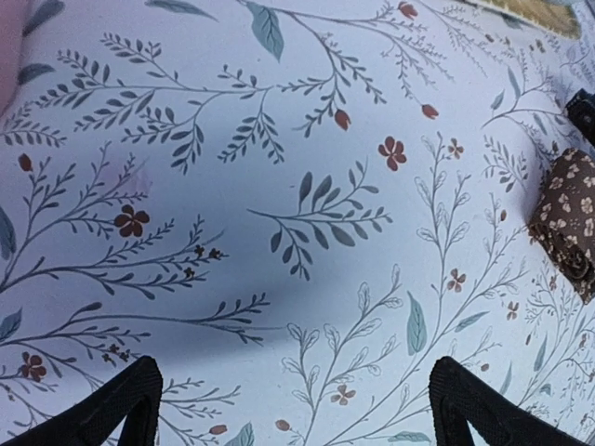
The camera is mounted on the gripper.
Distance between point (282, 409) and point (400, 225) please
(Unit: m)
=> 0.107
What distance separates point (529, 430) from point (413, 426)? (Unit: m)
=> 0.127
Measure point (286, 414) to point (113, 407), straight line. (Unit: m)
=> 0.092
Is point (282, 409) more remote from the camera than point (400, 225)?
=> no
